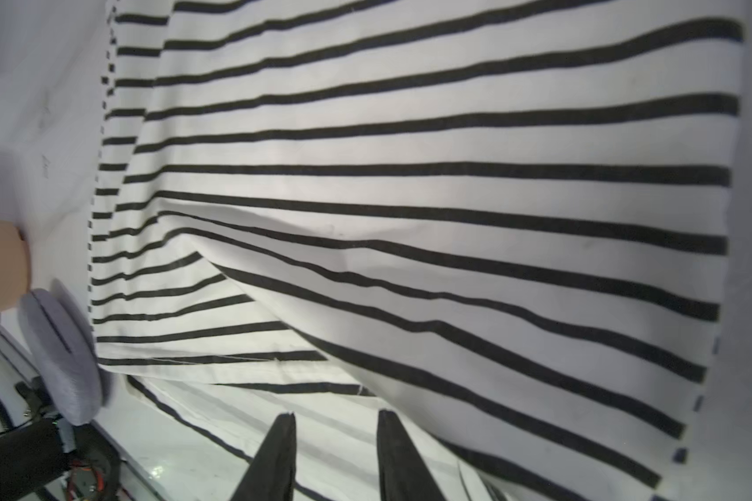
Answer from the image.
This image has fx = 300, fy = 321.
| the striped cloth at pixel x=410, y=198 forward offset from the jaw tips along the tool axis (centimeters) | 7.1 |
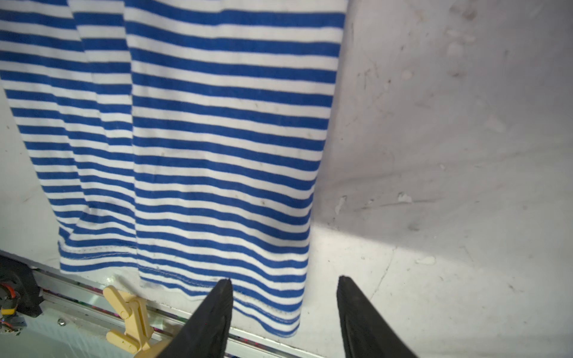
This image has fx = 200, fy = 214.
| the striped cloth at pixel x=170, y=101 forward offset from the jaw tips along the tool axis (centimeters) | 4.0 |
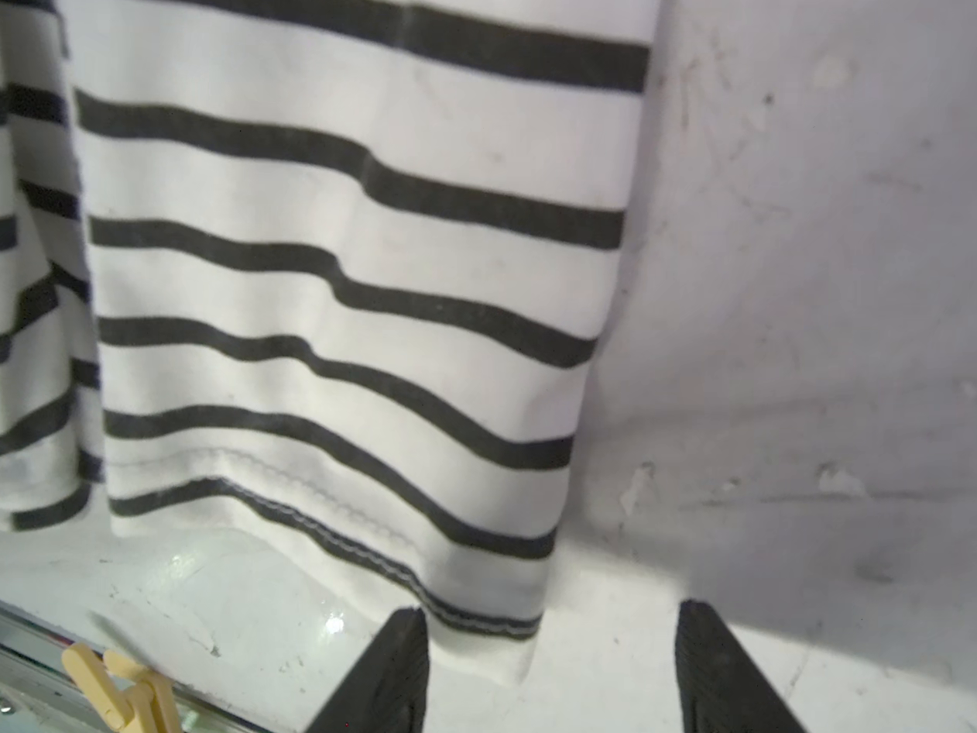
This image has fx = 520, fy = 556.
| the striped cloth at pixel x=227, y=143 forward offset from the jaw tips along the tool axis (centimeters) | 1.6 |
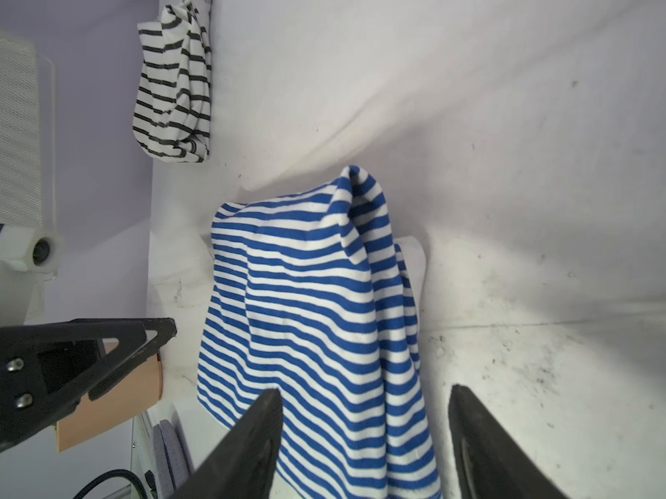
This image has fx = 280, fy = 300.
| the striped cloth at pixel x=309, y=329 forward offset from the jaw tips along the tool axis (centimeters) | 5.0 |
